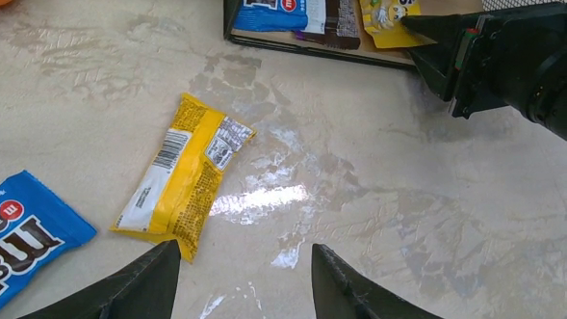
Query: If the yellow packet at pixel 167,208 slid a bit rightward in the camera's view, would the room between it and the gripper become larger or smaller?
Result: smaller
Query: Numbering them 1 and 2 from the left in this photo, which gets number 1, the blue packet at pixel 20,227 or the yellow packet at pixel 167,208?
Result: the blue packet
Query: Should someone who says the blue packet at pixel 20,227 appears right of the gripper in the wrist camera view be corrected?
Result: yes
